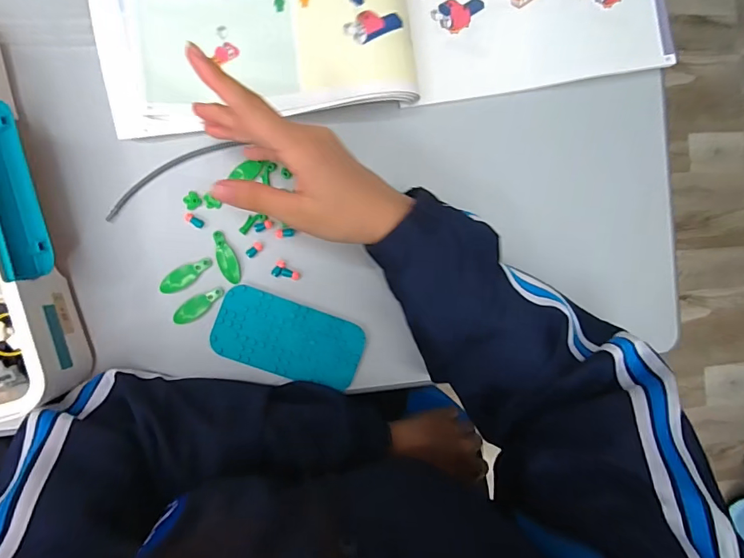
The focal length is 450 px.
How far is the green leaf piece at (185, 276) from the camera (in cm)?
38.3
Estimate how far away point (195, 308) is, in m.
0.378
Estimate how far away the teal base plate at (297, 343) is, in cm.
38.9
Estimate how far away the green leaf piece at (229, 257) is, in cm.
38.3
